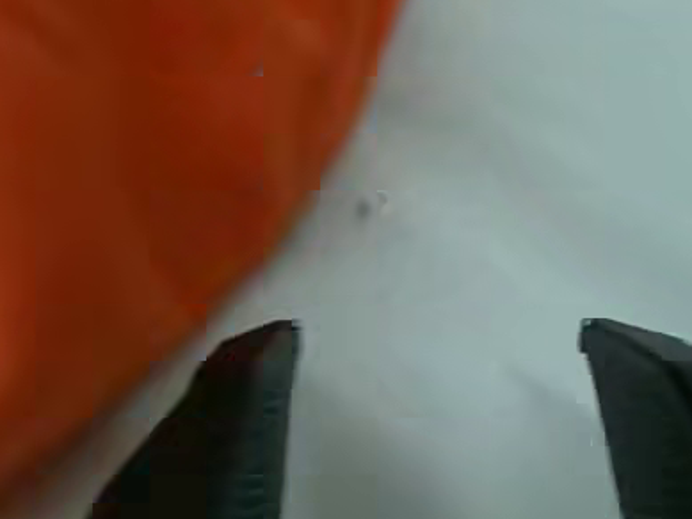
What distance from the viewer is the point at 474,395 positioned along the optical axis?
125 mm

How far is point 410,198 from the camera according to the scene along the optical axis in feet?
0.48

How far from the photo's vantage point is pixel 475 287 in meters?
0.14

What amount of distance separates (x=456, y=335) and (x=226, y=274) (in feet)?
0.14

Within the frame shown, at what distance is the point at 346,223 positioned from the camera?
14.3cm

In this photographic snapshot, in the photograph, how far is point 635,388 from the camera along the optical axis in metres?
0.08

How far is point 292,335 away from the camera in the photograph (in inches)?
3.65

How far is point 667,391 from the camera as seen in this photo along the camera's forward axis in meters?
0.07

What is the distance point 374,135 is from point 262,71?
0.04 metres

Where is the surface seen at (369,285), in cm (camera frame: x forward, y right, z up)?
(13.6, 0.5, -0.5)

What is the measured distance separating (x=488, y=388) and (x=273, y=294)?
1.71 inches

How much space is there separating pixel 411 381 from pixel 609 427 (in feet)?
0.14

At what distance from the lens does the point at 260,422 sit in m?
0.08

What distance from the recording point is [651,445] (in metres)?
0.08

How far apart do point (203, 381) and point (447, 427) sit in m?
0.06

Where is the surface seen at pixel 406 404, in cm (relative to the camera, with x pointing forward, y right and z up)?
(12.3, 1.1, -2.6)

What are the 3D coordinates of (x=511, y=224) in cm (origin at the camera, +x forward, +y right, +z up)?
(14.4, 3.4, 0.7)
